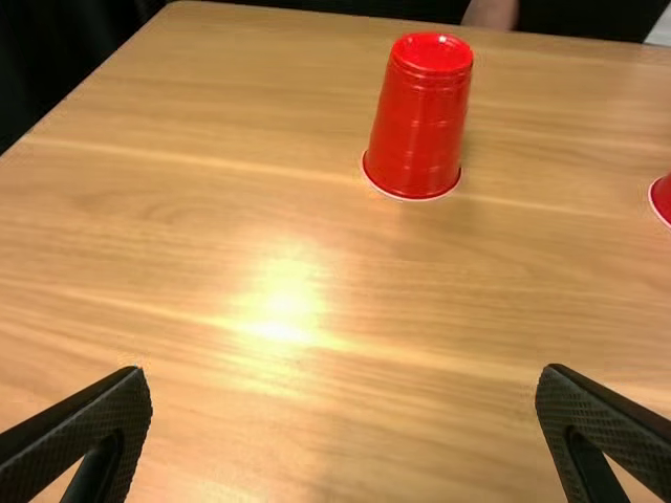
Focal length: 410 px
Find the depth of the spot at (312, 446). Answer in a sentence.
The depth is 0.239 m.

What distance is there between the spot at (96, 221) and the spot at (312, 446)? Tell me briefly.
0.259 m or so.

i need the depth for the spot at (172, 333)
Answer in a sentence.
It's about 0.282 m away.

